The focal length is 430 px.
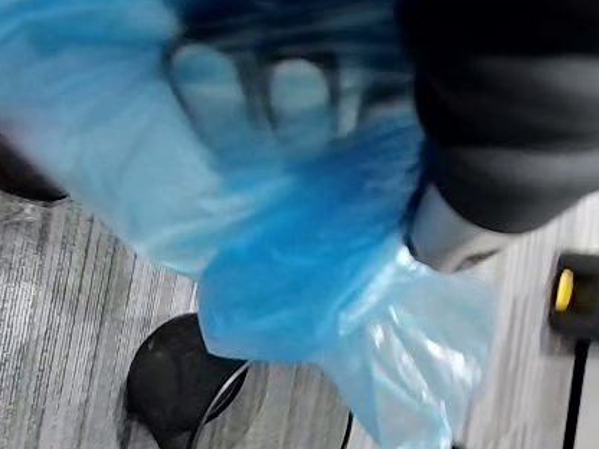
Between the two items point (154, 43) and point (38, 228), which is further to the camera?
point (38, 228)

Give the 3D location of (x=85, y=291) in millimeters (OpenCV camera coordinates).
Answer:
(-275, 87, 617)

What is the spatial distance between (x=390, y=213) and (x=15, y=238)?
23.19 inches

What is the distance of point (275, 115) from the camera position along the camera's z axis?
0.098 m

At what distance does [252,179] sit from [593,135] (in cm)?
7.2

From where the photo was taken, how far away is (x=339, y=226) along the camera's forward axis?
0.342ft

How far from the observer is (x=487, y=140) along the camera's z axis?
6.2 centimetres

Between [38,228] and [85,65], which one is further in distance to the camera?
[38,228]

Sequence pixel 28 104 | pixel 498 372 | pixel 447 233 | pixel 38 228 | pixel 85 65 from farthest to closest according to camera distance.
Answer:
pixel 498 372, pixel 38 228, pixel 28 104, pixel 85 65, pixel 447 233

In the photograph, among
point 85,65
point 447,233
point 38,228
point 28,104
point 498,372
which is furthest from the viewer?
point 498,372

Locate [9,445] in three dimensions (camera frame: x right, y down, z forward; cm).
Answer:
(-34.8, 26.9, 58.5)

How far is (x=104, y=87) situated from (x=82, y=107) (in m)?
0.012

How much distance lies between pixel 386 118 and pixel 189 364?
630 millimetres

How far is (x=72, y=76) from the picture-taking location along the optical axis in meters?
0.112

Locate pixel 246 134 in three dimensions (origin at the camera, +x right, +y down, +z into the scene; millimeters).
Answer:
(-12, -21, 104)

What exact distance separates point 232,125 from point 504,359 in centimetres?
143.8

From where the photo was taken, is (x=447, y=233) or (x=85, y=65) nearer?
(x=447, y=233)

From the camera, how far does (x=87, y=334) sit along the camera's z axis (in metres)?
0.623

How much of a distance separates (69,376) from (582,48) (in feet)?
2.270

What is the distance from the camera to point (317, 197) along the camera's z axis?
0.339 ft

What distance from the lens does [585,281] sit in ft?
4.371

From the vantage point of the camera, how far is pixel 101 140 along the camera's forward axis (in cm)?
12.3

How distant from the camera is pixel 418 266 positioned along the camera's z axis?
0.370 feet
